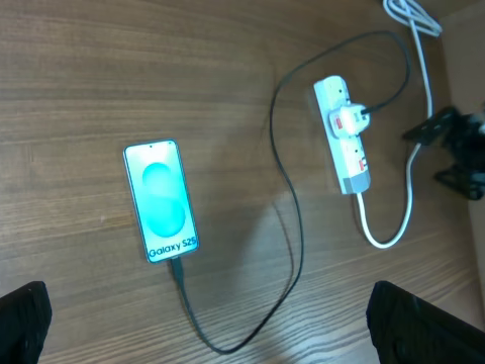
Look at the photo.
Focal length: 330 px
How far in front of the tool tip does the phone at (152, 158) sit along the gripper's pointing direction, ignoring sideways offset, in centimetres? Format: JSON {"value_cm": 31.4}
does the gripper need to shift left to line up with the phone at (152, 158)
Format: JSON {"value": true}
